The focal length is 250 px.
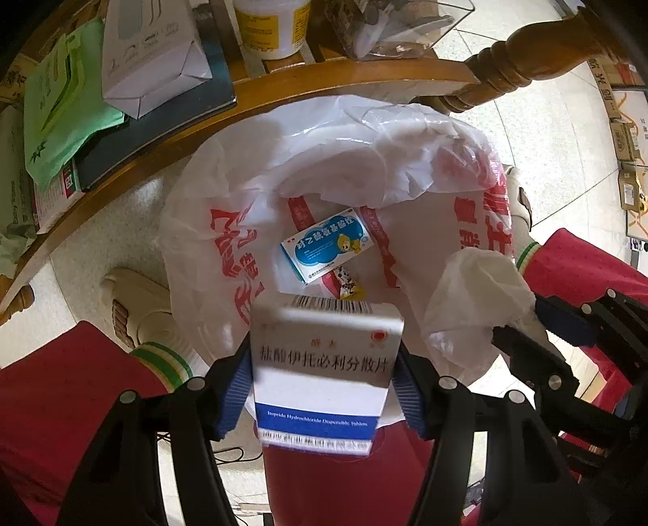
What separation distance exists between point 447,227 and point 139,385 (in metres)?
0.327

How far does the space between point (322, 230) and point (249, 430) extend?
17.96 inches

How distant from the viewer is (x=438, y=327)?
0.316ft

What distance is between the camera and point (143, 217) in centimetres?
29.7

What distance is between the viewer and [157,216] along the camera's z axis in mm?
302

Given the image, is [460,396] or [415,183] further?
[415,183]

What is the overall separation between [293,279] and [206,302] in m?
0.162

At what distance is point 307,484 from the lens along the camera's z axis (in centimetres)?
21.1

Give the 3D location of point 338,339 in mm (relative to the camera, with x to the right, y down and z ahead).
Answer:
(6, 25, 92)

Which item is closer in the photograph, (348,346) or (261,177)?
(348,346)

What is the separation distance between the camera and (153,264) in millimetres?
319

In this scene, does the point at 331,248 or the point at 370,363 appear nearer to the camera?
the point at 370,363

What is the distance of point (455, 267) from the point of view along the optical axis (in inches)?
4.03

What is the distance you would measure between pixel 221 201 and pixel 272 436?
13.0cm

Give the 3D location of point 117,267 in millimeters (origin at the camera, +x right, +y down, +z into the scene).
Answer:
(-330, -8, 301)

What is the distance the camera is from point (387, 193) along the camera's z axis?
0.231 meters

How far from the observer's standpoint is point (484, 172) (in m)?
0.139

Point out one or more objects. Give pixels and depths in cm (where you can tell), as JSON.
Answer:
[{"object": "small blue-and-white medicine carton", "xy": [328, 244], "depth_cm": 30.5}, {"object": "little printed wrapper", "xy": [348, 283], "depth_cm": 33.7}, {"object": "white medicine box", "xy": [324, 364], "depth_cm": 9.3}, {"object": "white plastic bag", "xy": [283, 170]}]
